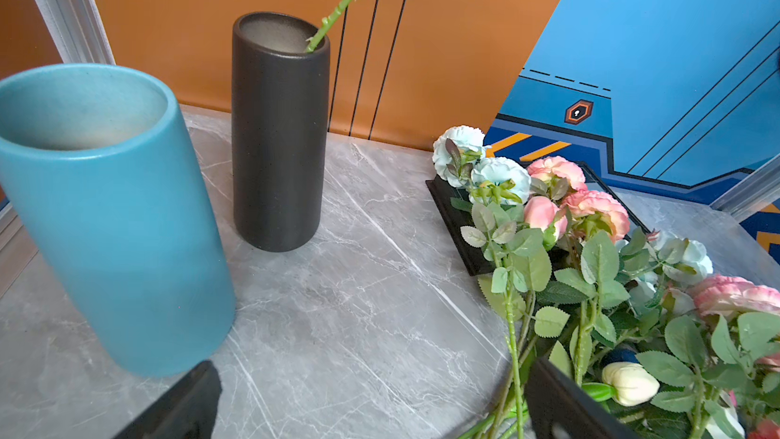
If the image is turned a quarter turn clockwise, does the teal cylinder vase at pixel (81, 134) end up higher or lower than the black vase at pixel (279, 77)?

higher

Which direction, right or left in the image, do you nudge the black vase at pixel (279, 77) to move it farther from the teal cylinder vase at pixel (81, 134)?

right

